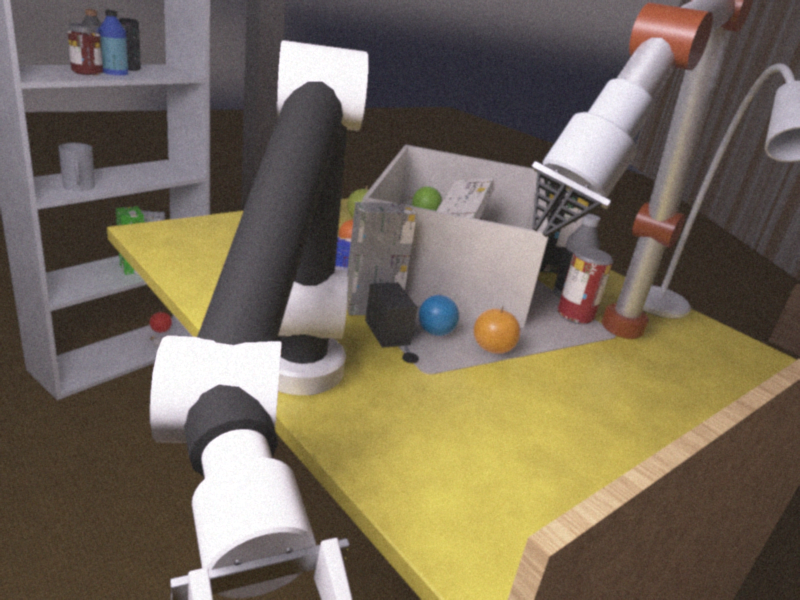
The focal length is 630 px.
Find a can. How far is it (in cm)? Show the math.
Position in the image: (584, 285)
Edge pixels: (572, 322), (596, 249)
Apparent span = √((596 − 572)² + (322 − 249)²) = 77 px
True span ≈ 13.2 cm
Depth = focal length × true span ÷ apparent span = 630 × 13.2 ÷ 77 = 108.0 cm
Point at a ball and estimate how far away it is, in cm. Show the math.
Position in the image: (438, 315)
Edge pixels: (424, 301), (453, 329)
Apparent span = √((453 − 424)² + (329 − 301)²) = 40 px
True span ≈ 6.1 cm
Depth = focal length × true span ÷ apparent span = 630 × 6.1 ÷ 40 = 96.1 cm
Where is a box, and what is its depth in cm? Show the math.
Position in the image: (378, 249)
Edge pixels: (349, 256), (408, 262)
Apparent span = √((408 − 349)² + (262 − 256)²) = 59 px
True span ≈ 9.5 cm
Depth = focal length × true span ÷ apparent span = 630 × 9.5 ÷ 59 = 101.4 cm
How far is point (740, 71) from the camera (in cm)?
443.2
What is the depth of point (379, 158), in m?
4.835
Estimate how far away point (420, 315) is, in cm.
98.0
